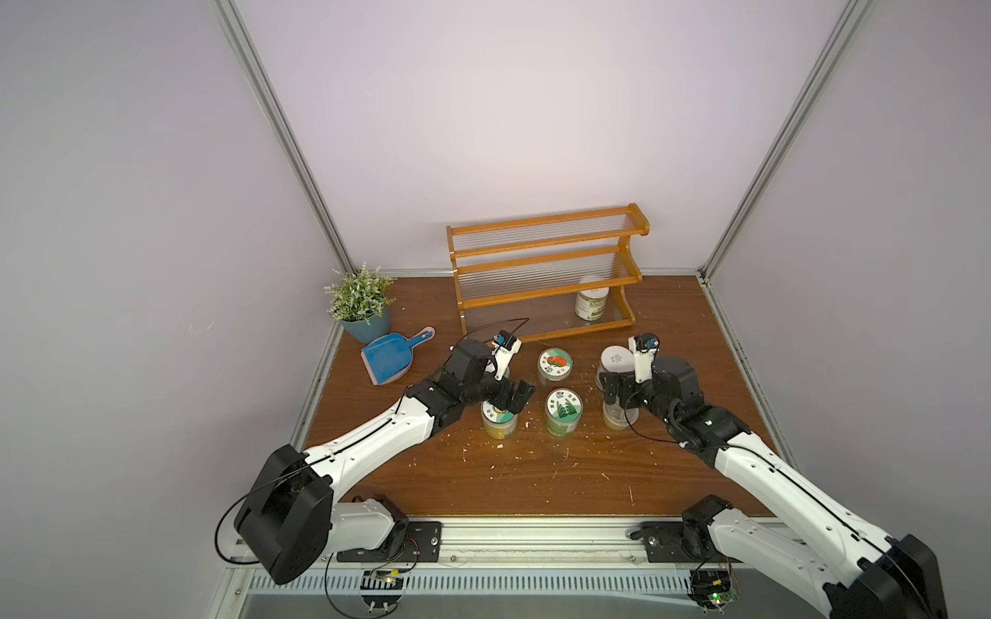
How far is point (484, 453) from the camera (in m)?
0.86
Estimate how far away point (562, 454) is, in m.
0.86
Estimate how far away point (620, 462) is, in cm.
86.0
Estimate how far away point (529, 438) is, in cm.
88.9
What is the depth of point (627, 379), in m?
0.72
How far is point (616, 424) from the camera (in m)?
0.85
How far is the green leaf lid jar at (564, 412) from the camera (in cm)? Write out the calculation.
Actual span: about 11.2 cm
Endpoints: (564, 388), (564, 437)
Span in pixels = 437 - 388 = 49 px
Focal length: about 370 px
Distance = focal length * actual span / span in pixels = 370 * 11.2 / 49 = 84.6 cm
